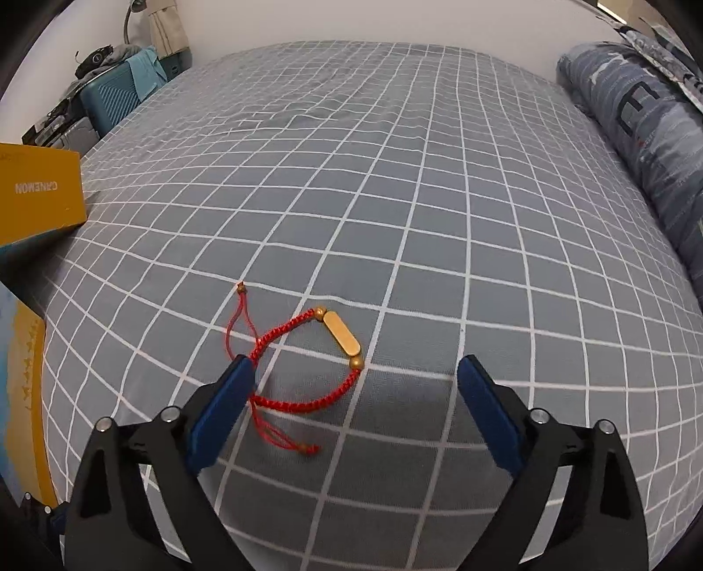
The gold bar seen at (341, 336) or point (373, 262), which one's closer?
gold bar seen at (341, 336)
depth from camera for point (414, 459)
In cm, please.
11.1
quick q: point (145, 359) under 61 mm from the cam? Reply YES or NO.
NO
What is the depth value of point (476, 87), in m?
0.452
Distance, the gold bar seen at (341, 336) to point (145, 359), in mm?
136
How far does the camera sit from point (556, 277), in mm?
177
